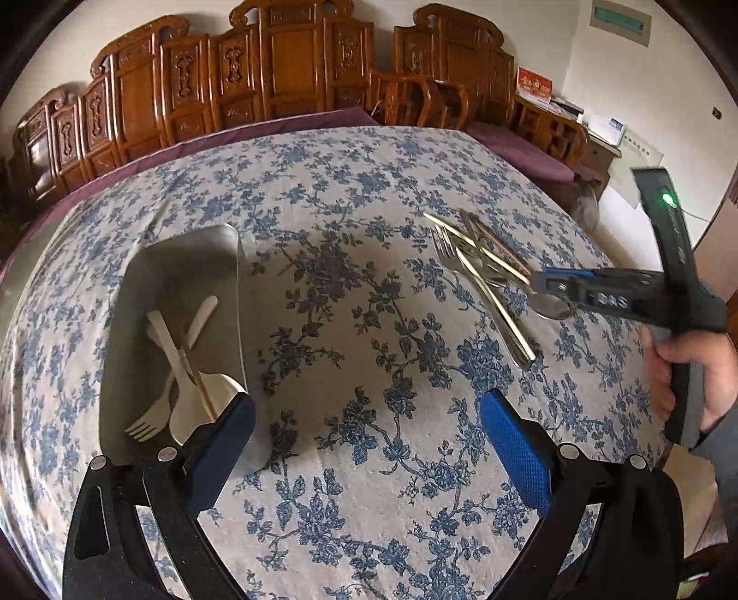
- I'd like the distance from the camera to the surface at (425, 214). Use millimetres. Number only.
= 345
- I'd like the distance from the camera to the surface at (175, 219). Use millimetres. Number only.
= 320
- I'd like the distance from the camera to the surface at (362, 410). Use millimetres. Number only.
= 198
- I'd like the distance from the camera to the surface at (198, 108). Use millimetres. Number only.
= 782
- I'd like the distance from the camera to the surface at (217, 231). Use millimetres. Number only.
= 229
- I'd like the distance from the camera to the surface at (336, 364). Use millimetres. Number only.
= 218
